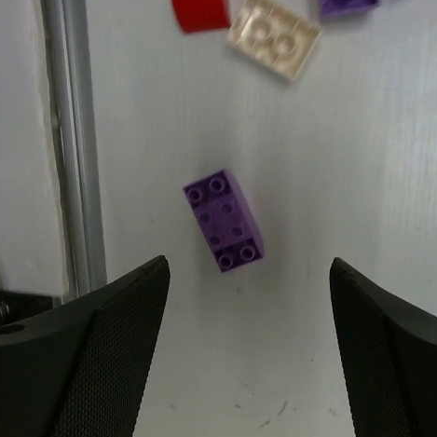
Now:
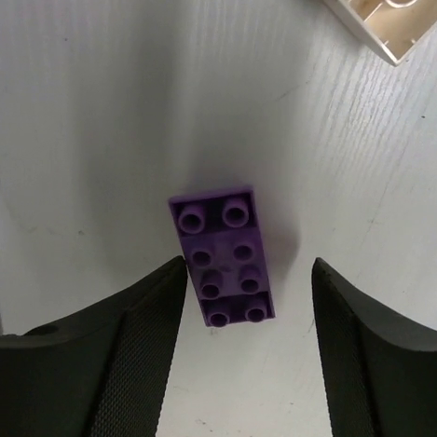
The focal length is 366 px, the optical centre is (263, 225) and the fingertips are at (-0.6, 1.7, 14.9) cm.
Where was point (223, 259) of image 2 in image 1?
[216, 216]
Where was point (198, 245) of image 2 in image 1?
[202, 210]
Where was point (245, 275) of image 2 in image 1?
[232, 224]
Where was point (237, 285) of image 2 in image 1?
[229, 233]
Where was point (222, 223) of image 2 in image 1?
[210, 191]
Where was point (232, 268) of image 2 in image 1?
[223, 221]
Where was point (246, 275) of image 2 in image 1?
[232, 224]
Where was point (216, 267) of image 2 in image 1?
[214, 222]
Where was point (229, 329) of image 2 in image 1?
[248, 279]
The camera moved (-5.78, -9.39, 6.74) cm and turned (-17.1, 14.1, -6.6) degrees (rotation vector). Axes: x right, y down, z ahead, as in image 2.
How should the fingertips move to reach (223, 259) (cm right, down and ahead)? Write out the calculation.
In image 1: (216, 216)
Lens distortion: small
Corrected for the turn = (216, 216) rotated by (17.1, -14.1, 6.6) degrees = (122, 86)
Shift in y = 86 - 259 = -173 px
Pixels from centre = 86 - 225 = -139 px
Depth = (focal length * move down - pixels from centre * move ahead) / shift = (366 * (-9.39) - (-139) * 6.74) / (-173) = (-3436.74 - (-936.86)) / (-173) = -2499.88 / (-173) = 14.5 cm
Right of the camera = (x - centre x) * depth / focal length = (223 - 263) * 14.5 / 366 = -1.6 cm
Down from the camera = (y - centre y) * depth / focal length = (259 - 225) * 14.5 / 366 = 1.3 cm
From the fingertips = (right, down, depth) - fingertips = (-1.6, 1.3, 14.5) - (-0.6, 1.7, 14.9) = (-1.0, -0.4, -0.4) cm
Would the fingertips close on that exact spot? yes
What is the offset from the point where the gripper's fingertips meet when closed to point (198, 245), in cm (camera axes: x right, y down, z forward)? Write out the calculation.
In image 1: (202, 210)
Lens distortion: small
Corrected for the turn = (202, 210) rotated by (17.1, -14.1, 6.6) degrees = (105, 76)
Shift in y = 76 - 245 = -169 px
Pixels from centre = 76 - 225 = -149 px
Depth = (focal length * move down - pixels from centre * move ahead) / shift = (366 * (-9.39) - (-149) * 6.74) / (-169) = (-3436.74 - (-1004.26)) / (-169) = -2432.48 / (-169) = 14.4 cm
Right of the camera = (x - centre x) * depth / focal length = (198 - 263) * 14.4 / 366 = -2.6 cm
Down from the camera = (y - centre y) * depth / focal length = (245 - 225) * 14.4 / 366 = 0.8 cm
From the fingertips = (right, down, depth) - fingertips = (-2.6, 0.8, 14.4) - (-0.6, 1.7, 14.9) = (-2.0, -0.9, -0.5) cm
Would the fingertips close on that exact spot? yes
